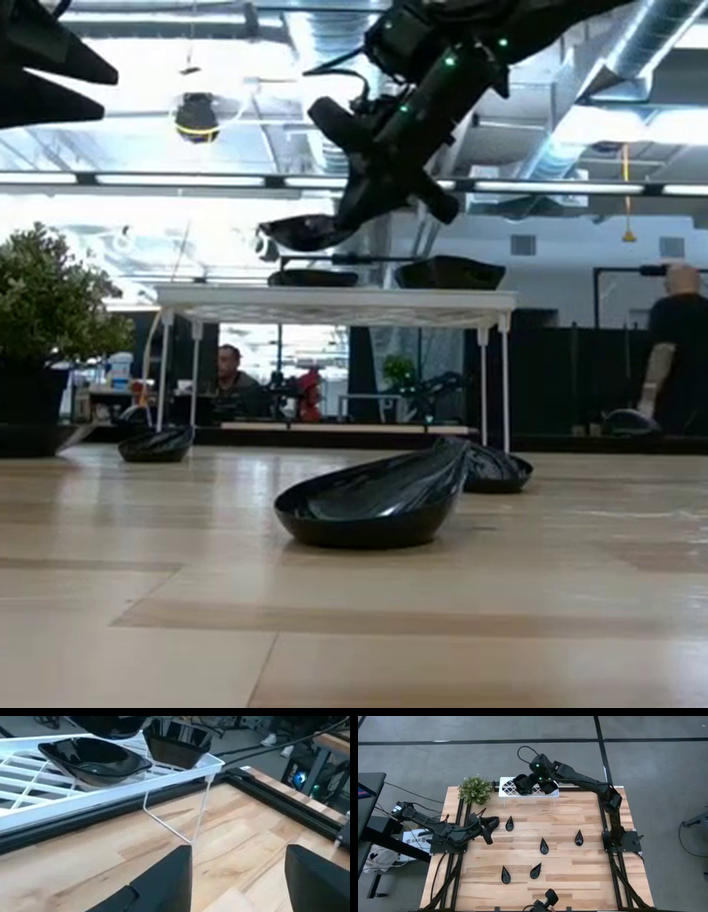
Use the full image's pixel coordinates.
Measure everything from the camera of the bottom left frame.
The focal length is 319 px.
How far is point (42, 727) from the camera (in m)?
2.986
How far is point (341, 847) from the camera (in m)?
0.701
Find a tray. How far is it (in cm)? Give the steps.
Position in the image: (97, 759)
Edges: (40, 743), (133, 775)
Apparent size = sqrt((133 - 40)^2 + (775 - 743)^2) = 98 px
Actual size: about 10.4 cm
Distance from the camera = focal length * actual size / apparent size = 319 * 10.4 / 98 = 33.9 cm
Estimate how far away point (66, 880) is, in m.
0.412
